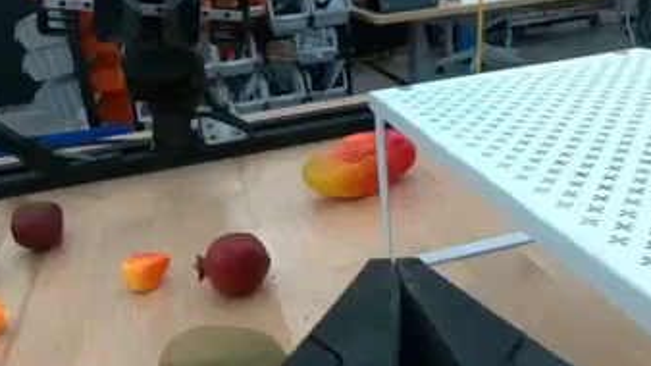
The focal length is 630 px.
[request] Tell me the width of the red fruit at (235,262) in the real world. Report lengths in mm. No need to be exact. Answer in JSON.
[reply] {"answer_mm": 46}
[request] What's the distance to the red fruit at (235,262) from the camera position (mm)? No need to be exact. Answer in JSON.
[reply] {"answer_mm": 451}
